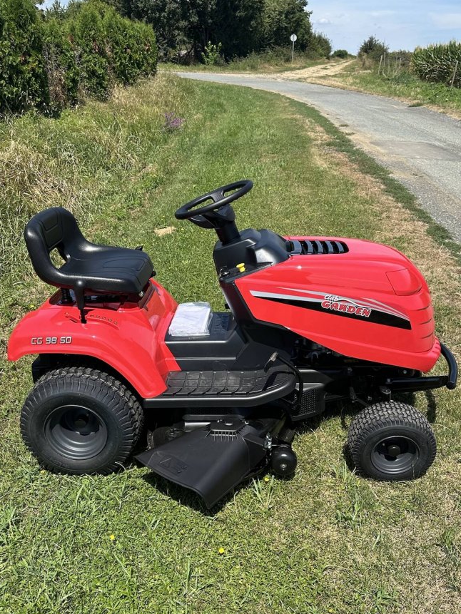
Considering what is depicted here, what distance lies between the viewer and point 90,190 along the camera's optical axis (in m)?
7.17

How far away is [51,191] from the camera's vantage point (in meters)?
6.53

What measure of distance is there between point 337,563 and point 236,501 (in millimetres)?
592

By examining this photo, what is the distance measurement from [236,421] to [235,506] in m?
0.43

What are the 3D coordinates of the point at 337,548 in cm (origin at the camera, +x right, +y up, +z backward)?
(52, -117, -248)

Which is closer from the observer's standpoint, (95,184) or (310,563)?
(310,563)

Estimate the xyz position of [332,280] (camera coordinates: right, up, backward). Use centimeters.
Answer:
(54, 14, -264)

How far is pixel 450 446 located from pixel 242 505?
133 centimetres

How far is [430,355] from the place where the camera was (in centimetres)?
274

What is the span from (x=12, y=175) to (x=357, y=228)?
4313mm

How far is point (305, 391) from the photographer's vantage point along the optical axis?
9.23 feet

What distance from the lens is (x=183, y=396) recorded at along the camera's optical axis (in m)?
2.75

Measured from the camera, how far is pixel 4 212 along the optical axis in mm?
5645

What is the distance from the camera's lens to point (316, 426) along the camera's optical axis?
325 cm

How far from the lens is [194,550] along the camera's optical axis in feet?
8.10

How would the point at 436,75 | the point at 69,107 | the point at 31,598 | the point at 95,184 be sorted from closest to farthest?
1. the point at 31,598
2. the point at 95,184
3. the point at 69,107
4. the point at 436,75

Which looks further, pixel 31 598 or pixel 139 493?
pixel 139 493

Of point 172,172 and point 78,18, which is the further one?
point 78,18

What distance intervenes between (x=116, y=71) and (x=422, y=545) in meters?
13.3

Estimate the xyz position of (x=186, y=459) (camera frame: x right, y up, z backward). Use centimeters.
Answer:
(-22, -78, -260)

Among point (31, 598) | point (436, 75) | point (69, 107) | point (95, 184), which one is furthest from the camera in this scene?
point (436, 75)

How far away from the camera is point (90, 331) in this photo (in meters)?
2.69

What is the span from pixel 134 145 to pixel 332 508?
8053mm
